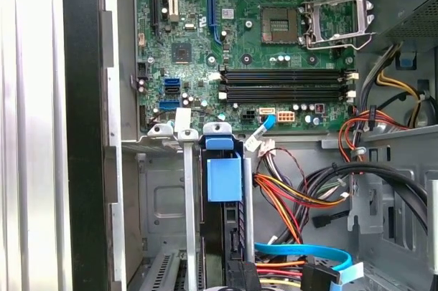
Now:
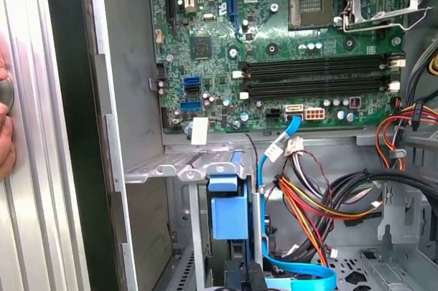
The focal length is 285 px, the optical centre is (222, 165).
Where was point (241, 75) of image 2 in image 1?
[220, 77]
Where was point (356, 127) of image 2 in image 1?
[320, 133]
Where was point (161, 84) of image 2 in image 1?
[141, 82]
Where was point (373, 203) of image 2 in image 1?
[342, 194]
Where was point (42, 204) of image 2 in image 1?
out of view
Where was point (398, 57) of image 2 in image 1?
[352, 72]
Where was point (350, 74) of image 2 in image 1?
[313, 85]
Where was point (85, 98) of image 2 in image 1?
[89, 47]
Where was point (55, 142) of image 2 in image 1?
[16, 141]
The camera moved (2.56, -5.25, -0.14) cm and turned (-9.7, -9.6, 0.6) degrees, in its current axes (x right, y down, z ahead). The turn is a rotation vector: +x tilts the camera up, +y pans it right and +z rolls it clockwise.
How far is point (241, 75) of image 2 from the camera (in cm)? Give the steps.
Same point in image 1: (220, 77)
Lens distortion: small
Without the rotation = (220, 77) rotated by (9.7, 9.6, -0.6) degrees = (269, 19)
Shift in y = 19 − 75 = -56 px
Pixels from centre = 19 − 165 = -146 px
Depth = (focal length × move down − pixels from centre × move ahead) / shift = (285 × (-5.25) − (-146) × (-0.14)) / (-56) = (-1496.25 − 20.44) / (-56) = -1516.69 / (-56) = 27.1 cm
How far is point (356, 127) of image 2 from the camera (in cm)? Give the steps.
Same point in image 1: (320, 133)
Lens distortion: small
Without the rotation = (320, 133) rotated by (9.7, 9.6, -0.6) degrees = (382, 77)
Shift in y = 77 − 127 = -50 px
Pixels from centre = 77 − 165 = -88 px
Depth = (focal length × move down − pixels from centre × move ahead) / shift = (285 × (-5.25) − (-88) × (-0.14)) / (-50) = (-1496.25 − 12.32) / (-50) = -1508.57 / (-50) = 30.2 cm
